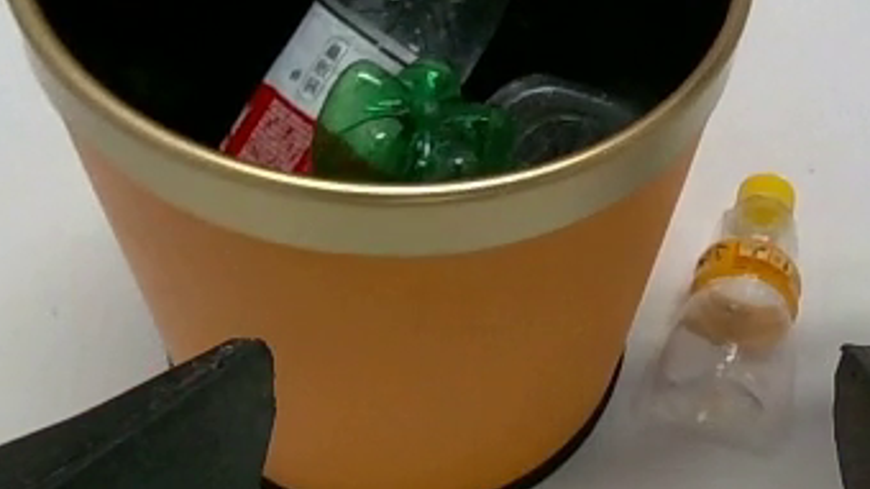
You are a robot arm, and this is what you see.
To reach the yellow-capped bottle, the black strip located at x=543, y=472 would have to move horizontally in the image, toward the right.
The way the yellow-capped bottle must go, vertically in the frame, to land at the black strip is down.
